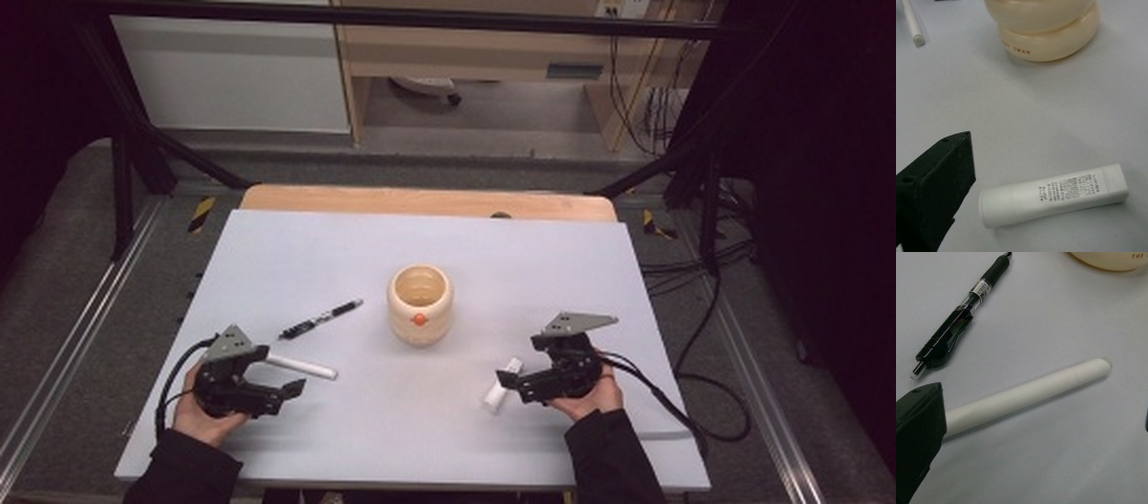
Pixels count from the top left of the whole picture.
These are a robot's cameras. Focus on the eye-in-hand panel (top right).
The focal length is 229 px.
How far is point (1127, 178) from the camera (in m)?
0.151
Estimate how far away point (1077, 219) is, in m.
0.143
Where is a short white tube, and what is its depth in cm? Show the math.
Location: (1053, 194)
Endpoints: (979, 211), (1125, 181)
Size in the image = √((1125 - 979)² + (211 - 181)²) = 149 px
True size ≈ 8.8 cm
Distance from the camera = focal length × true size / size in the image = 229 × 8.8 / 149 = 13.5 cm
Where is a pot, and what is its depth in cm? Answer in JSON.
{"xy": [1047, 27], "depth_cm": 18.5}
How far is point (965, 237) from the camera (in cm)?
15.0
